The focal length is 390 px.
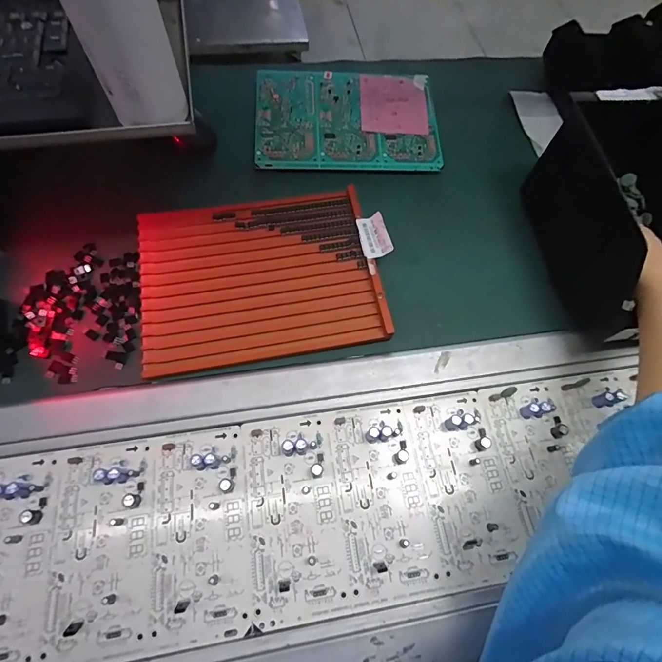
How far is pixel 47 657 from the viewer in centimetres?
27.6

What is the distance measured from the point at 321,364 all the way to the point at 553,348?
23.7 cm

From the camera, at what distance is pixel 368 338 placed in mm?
390

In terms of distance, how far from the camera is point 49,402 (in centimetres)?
34.4

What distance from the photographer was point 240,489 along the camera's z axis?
33.2 cm

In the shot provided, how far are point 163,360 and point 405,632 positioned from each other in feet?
0.978

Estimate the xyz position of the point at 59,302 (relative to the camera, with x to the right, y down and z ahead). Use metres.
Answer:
(-0.262, -0.027, 0.376)

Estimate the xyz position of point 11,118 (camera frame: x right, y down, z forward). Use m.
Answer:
(-0.222, -0.147, 0.271)

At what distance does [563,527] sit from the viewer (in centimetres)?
22.3

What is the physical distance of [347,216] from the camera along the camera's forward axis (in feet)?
1.393

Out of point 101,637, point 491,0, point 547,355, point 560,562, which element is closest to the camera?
point 560,562

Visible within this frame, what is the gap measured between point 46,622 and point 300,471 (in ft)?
0.687

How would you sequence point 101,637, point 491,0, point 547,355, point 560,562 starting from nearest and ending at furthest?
1. point 560,562
2. point 101,637
3. point 547,355
4. point 491,0

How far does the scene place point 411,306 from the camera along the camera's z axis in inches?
17.47

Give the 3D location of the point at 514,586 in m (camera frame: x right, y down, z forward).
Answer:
(0.114, 0.160, 0.244)

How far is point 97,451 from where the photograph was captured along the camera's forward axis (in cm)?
33.7

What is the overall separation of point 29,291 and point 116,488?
20.9 centimetres

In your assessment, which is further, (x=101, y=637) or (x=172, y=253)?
(x=172, y=253)

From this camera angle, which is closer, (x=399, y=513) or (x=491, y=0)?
(x=399, y=513)

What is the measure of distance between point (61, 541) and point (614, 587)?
37.7 cm

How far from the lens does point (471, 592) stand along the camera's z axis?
12.13 inches

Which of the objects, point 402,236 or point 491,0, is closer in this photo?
point 402,236

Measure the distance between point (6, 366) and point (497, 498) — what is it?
457mm
